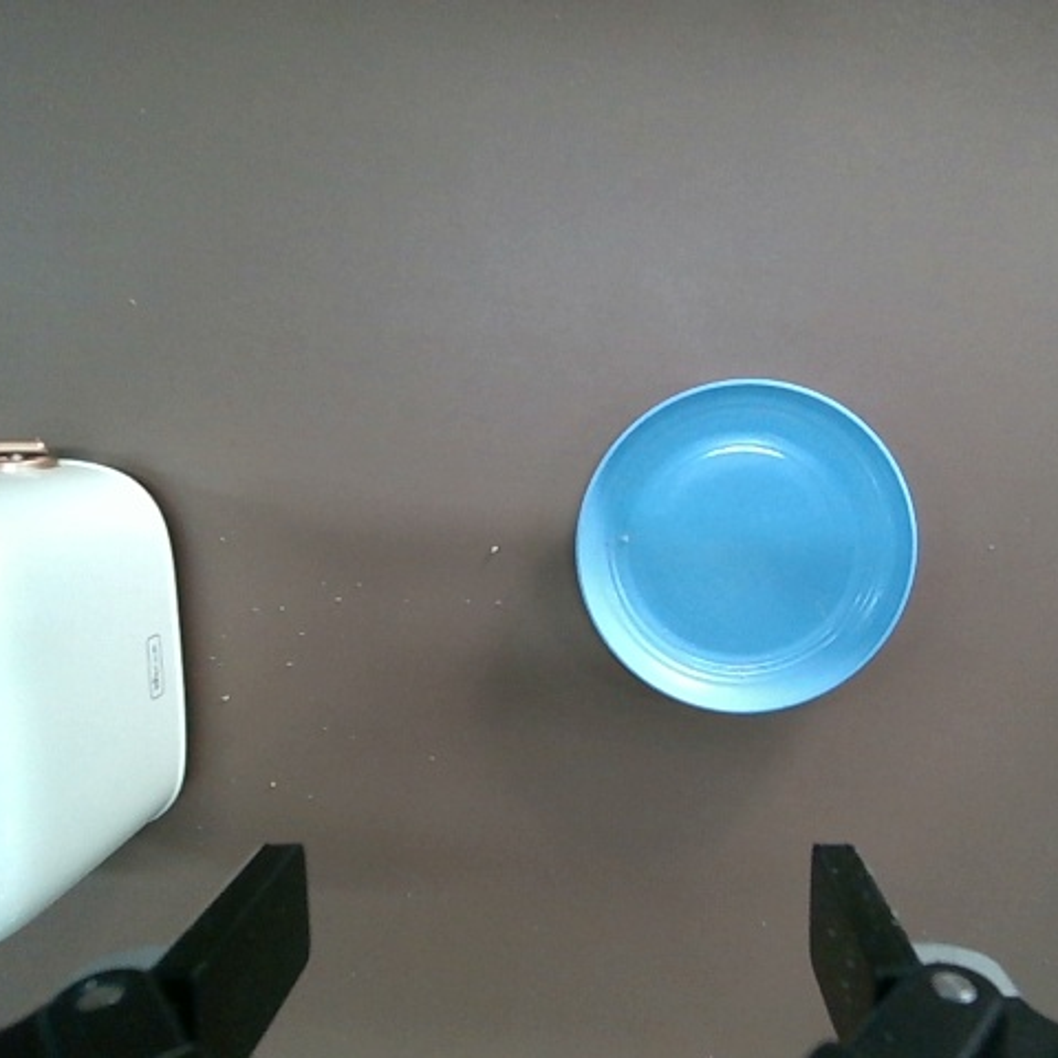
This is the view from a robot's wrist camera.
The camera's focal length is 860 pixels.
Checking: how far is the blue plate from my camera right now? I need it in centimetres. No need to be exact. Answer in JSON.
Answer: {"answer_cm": 52}
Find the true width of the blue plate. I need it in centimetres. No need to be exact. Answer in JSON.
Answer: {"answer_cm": 20}
